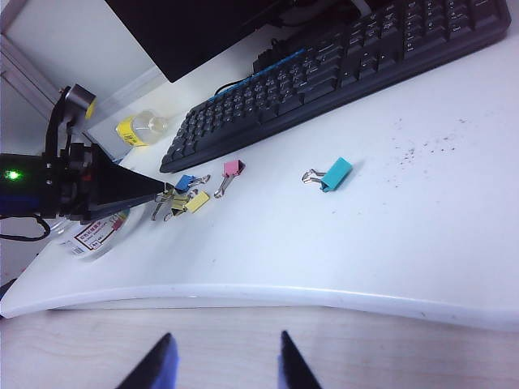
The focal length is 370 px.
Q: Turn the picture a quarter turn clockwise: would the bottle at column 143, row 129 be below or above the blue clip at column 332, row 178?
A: above
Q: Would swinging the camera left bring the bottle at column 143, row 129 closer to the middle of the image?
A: yes
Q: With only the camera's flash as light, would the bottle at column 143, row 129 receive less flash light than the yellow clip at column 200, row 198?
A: yes
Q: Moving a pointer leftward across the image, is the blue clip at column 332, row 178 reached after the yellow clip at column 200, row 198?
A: no
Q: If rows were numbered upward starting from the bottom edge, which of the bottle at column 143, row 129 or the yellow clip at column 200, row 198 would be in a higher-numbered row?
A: the bottle
